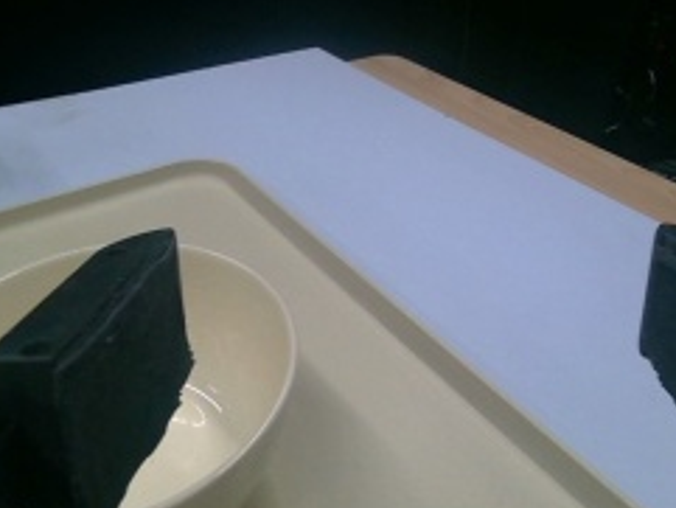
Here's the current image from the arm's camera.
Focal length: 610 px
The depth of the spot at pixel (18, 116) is 48.2 centimetres.
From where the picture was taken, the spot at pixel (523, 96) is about 153.2 centimetres away.
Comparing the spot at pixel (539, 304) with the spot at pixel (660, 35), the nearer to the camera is the spot at pixel (539, 304).
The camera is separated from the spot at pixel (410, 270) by 34.1 centimetres.
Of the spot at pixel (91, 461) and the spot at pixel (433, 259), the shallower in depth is the spot at pixel (91, 461).
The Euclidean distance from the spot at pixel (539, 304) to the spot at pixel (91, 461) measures 28.6 centimetres.
